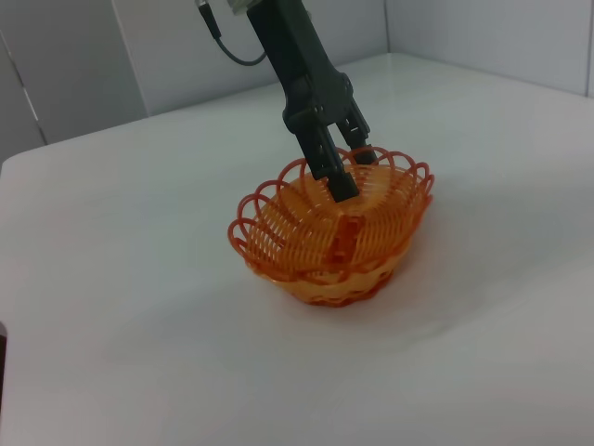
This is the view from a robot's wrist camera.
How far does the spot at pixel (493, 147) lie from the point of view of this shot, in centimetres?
Looks like 51.7 cm.
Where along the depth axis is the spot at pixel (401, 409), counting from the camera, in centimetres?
26.4 cm or so.
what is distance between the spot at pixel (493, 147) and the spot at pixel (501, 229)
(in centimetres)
Roughly 15.2 cm in a straight line.
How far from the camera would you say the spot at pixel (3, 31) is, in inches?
I'd say 35.7 in.
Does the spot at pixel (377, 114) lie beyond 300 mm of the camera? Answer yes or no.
Yes.
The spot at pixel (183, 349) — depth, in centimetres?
Roughly 33.3 cm.
